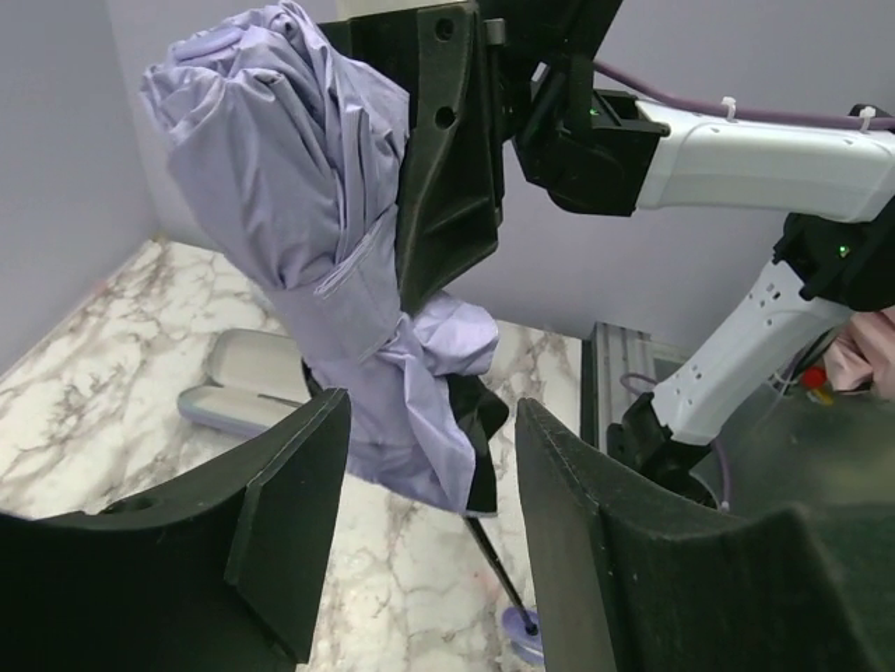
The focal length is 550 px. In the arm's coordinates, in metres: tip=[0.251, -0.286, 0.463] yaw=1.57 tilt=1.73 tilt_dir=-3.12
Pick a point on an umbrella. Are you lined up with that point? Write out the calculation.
Umbrella: pixel (287, 133)
Where the gripper would land if lowered straight down: below the image
Error right in the image ≈ -0.044 m
Error up in the image ≈ 0.042 m
Image right, in the arm's axes = (cos(yaw), sin(yaw)) = (cos(1.57), sin(1.57)) = (0.001, 1.000)
Image up, in the arm's axes = (-sin(yaw), cos(yaw)) = (-1.000, 0.001)
Move = error right * image right + error up * image up = -0.044 * (0.001, 1.000) + 0.042 * (-1.000, 0.001) = (-0.042, -0.044) m
Goal = tip + move = (0.251, -0.286) + (-0.042, -0.044) = (0.209, -0.330) m
Distance to move = sqrt((-0.042)^2 + (-0.044)^2) = 0.061 m
Lined up (within 0.02 m)? 0.061 >= 0.02, so no
